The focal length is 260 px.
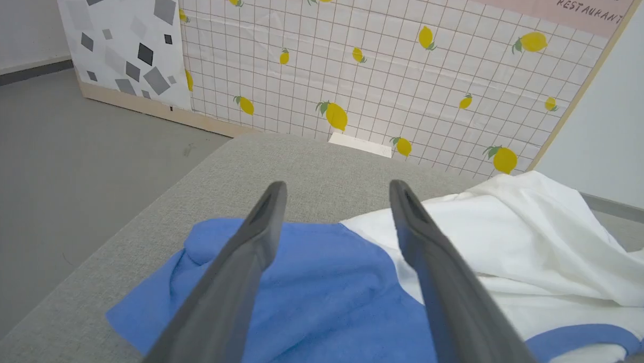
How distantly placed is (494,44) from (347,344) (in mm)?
850

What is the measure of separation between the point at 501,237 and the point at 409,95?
67.5cm

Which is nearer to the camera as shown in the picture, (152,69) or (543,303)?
(543,303)

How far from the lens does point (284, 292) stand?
7.88 inches

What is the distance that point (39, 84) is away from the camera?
1.273 metres

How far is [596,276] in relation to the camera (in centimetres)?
22.4

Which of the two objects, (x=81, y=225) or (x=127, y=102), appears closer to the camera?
(x=81, y=225)

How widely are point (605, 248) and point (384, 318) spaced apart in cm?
22.4

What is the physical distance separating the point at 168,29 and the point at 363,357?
1106 mm

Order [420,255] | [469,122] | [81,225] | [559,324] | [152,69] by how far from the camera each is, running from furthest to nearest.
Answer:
[152,69] → [469,122] → [81,225] → [559,324] → [420,255]

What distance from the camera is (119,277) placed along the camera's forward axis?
209 millimetres

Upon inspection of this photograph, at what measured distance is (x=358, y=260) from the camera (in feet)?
0.714

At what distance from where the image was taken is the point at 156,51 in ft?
3.090

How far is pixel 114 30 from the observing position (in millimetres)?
932

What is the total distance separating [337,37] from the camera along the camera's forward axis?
2.562 feet

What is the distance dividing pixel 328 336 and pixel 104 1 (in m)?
1.275

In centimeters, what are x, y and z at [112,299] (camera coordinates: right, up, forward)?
(-15.5, -8.8, 19.5)

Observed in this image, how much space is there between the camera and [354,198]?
0.330 metres

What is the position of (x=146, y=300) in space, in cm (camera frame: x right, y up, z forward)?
(-12.4, -8.4, 18.6)

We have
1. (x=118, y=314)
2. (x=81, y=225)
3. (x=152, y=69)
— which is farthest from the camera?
(x=152, y=69)

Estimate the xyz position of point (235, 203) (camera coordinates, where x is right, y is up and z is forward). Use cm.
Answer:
(-9.5, -2.4, 29.3)

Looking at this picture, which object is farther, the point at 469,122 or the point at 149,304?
the point at 469,122

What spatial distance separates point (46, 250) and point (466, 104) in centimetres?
120.5
